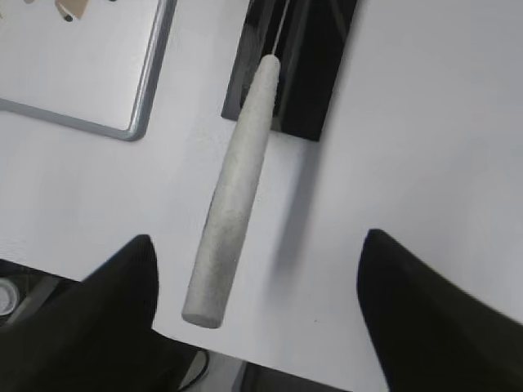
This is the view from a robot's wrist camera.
How big is the gap between the gripper tips and the knife handle seen at (233, 188)? A rough figure will do.
The knife handle seen at (233, 188) sits 5 cm from the gripper's fingertips.
